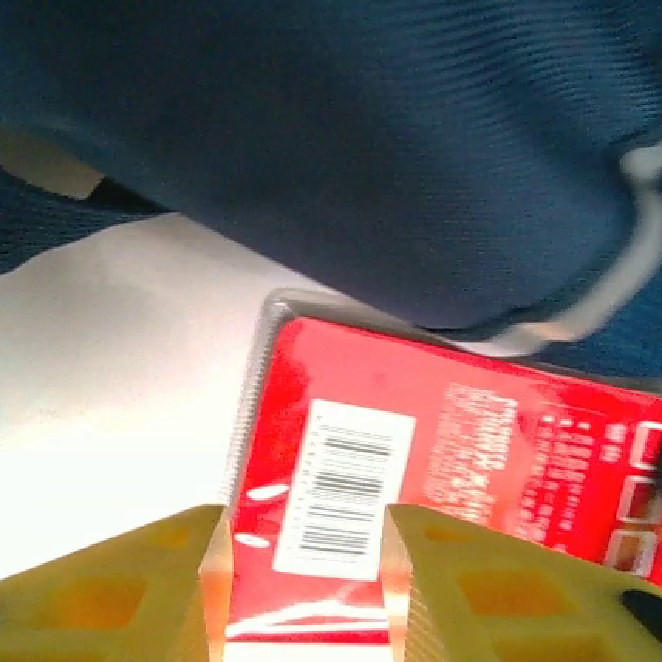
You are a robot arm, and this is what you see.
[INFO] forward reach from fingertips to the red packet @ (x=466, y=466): 0.05 meters
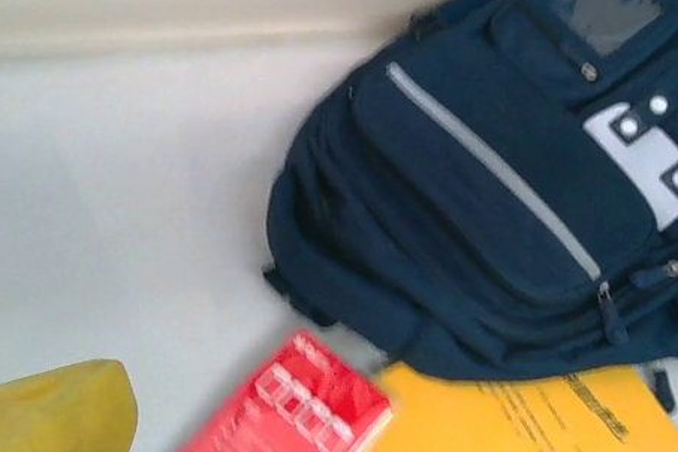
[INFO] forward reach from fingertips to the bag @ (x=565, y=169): 0.34 meters
